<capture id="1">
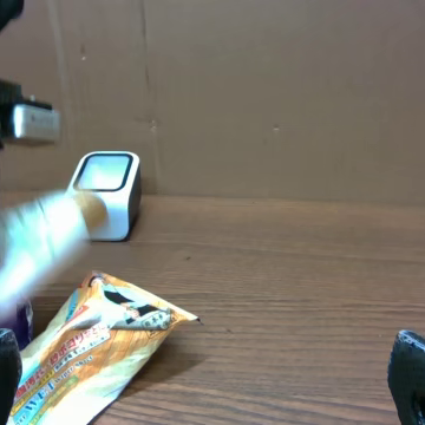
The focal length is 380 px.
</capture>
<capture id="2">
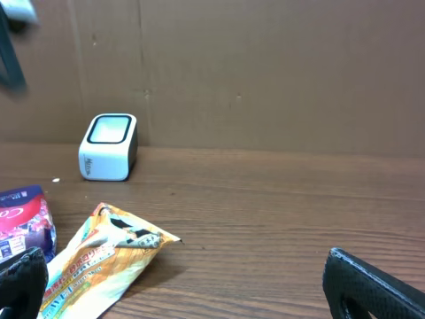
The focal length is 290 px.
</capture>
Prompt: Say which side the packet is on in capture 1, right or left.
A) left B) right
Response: A

